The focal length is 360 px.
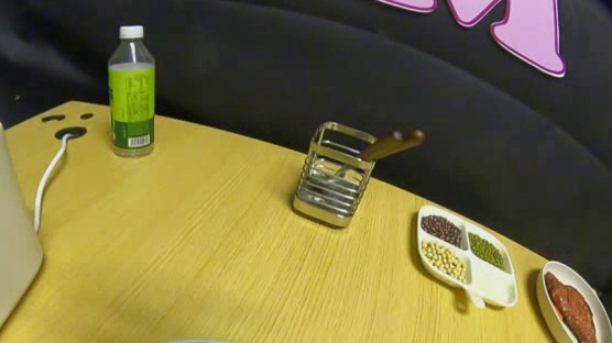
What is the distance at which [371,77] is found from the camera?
0.570 meters

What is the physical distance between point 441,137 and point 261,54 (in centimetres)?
32.9

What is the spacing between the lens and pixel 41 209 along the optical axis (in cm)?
32.6

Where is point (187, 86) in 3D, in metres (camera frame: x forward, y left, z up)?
(0.628, 0.201, 0.188)

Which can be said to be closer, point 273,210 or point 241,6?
point 273,210

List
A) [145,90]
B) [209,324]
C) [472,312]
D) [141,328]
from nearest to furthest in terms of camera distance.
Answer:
[141,328] → [209,324] → [472,312] → [145,90]

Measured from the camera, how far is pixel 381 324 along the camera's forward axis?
30.6 centimetres

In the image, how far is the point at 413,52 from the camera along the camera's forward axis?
53.7 cm

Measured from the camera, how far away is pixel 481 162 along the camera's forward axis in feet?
1.927

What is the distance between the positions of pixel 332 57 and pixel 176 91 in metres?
0.291

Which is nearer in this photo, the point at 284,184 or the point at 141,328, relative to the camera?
the point at 141,328

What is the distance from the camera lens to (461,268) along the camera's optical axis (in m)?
0.405

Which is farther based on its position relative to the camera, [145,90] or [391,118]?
[391,118]

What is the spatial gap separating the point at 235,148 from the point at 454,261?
1.189 feet

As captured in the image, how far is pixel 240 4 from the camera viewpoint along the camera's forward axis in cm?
54.7

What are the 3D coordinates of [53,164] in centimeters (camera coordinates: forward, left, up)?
(37.7, 30.9, 2.9)

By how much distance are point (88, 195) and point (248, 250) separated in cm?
20.7

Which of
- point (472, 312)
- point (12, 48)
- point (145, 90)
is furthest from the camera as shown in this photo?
point (12, 48)

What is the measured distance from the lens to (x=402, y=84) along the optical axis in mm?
564

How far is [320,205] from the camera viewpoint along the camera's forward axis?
42.4 cm

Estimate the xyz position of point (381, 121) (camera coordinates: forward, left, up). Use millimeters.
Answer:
(597, -129, 100)

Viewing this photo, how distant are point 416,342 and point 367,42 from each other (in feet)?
1.577

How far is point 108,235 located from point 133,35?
29.7 cm
